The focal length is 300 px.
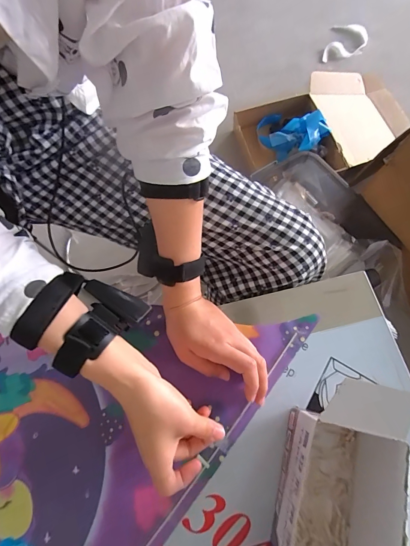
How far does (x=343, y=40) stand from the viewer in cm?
116.2

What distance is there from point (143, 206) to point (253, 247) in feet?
0.511

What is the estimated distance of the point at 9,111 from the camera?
33.5cm

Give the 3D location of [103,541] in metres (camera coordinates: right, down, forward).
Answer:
(-0.111, 0.292, 0.328)

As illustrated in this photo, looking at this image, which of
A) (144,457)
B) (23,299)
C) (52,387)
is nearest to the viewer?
(23,299)

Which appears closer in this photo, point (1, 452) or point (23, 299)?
point (23, 299)

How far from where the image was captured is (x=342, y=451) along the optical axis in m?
0.336

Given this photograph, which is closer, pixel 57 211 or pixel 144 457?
pixel 144 457

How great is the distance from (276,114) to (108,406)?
3.474 feet

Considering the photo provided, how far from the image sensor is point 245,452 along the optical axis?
1.153 ft

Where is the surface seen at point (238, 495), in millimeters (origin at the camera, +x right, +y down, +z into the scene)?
(37, 249, 336)

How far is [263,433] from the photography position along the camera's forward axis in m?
0.356

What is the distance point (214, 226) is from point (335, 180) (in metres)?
0.556

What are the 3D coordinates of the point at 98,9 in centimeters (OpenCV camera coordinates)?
(-6.9, -17.1, 19.2)

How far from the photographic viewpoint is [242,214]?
38.6 cm

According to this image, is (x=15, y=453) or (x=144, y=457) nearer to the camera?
(x=144, y=457)

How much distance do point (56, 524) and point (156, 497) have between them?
0.115 m

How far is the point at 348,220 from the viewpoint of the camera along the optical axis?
816 millimetres

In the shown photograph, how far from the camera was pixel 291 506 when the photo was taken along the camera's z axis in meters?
0.262

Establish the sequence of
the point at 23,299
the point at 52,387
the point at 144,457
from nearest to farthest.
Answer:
the point at 23,299 → the point at 144,457 → the point at 52,387

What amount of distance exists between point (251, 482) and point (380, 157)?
67.6 cm

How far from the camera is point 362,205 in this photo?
764 millimetres

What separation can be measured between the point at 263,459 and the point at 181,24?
41.8 cm
